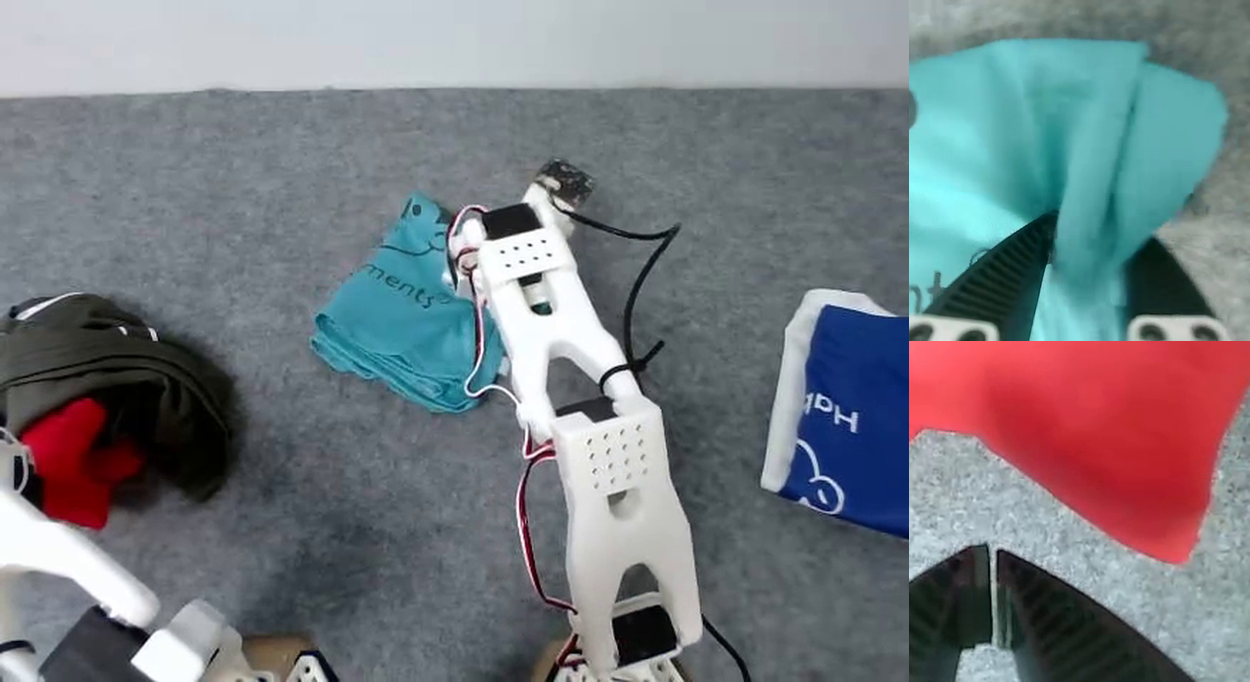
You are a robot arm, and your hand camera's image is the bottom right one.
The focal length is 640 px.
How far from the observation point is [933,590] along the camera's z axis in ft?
0.377

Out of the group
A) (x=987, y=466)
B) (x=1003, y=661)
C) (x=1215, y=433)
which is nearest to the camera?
(x=1215, y=433)

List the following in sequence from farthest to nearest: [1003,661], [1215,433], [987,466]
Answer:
[1003,661] → [987,466] → [1215,433]

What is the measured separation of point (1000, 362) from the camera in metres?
0.111

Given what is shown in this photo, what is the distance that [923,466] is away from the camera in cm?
19.4

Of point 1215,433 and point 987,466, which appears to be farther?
point 987,466

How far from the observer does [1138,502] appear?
0.391ft

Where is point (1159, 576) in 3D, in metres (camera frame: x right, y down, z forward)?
(0.025, 0.020, 0.209)

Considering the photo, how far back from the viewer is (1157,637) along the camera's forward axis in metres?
0.218

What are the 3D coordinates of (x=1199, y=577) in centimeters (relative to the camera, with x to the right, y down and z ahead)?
(3.8, 2.1, 21.0)

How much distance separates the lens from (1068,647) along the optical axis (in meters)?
0.104

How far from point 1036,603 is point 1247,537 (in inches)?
4.17

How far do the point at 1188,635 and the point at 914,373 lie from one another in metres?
0.135

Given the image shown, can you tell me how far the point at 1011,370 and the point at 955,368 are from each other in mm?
12

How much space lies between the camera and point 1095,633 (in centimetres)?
10.9

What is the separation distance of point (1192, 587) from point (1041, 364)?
0.122 metres

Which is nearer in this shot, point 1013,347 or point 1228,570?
point 1013,347

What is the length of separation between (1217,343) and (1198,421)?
0.013m

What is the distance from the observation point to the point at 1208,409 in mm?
101

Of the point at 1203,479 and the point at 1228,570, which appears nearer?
the point at 1203,479

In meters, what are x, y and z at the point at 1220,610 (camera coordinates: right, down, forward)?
(0.045, 0.031, 0.214)

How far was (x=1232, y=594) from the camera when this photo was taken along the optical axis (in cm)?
21.1

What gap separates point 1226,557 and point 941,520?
90mm
